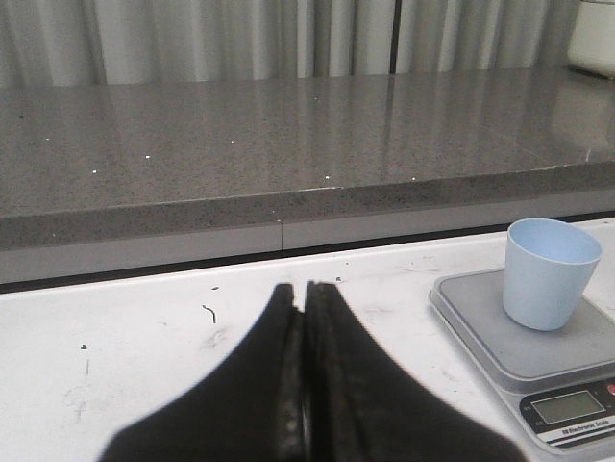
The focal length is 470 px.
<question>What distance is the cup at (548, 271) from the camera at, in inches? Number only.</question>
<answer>15.6</answer>
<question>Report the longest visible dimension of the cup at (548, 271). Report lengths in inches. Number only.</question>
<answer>4.0</answer>
